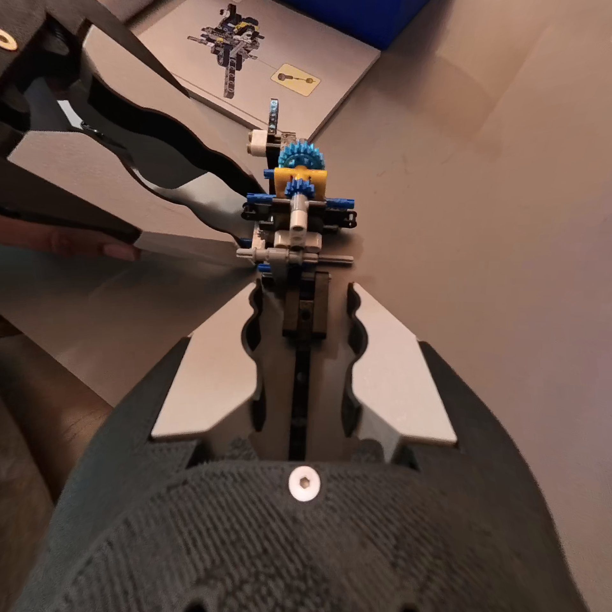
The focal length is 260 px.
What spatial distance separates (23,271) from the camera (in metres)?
0.156

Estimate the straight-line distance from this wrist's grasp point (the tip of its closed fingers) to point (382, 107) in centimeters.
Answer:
16.4

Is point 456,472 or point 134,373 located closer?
point 456,472

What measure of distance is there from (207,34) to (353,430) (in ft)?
1.024

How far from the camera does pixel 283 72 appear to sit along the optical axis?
8.12 inches

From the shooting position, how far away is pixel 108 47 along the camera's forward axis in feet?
0.352

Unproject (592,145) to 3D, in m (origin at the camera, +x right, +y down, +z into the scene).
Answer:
(0.222, -0.124, 0.199)

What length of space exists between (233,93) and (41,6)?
0.128 metres

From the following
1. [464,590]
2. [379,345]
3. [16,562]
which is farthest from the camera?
[16,562]

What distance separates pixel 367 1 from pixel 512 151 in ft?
0.528

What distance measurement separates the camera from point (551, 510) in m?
0.131

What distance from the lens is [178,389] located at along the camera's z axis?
7.3 cm

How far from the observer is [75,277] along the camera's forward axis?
0.514 feet

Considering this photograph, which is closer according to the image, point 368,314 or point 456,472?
point 456,472

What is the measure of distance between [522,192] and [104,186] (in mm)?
253

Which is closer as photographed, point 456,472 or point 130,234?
point 456,472

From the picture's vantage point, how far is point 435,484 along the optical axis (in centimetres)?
5.0

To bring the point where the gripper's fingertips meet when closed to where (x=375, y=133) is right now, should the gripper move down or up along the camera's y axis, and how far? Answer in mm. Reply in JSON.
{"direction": "up", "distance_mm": 117}

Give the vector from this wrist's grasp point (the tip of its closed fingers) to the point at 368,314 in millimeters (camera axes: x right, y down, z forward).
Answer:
(26, 18, -48)

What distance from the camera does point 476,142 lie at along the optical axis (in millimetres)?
197

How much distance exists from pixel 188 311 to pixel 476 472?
0.490 ft

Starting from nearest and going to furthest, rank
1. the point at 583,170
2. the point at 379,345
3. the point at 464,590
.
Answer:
the point at 464,590, the point at 379,345, the point at 583,170

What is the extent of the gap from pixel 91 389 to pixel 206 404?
11.6 cm

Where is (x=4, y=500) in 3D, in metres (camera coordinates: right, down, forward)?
(-0.142, 0.091, 0.121)

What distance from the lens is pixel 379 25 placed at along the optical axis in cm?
20.6

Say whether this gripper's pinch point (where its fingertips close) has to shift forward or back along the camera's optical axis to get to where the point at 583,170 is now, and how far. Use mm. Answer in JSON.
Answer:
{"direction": "forward", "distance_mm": 40}

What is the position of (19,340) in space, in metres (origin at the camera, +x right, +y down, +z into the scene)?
(-0.167, 0.020, 0.150)
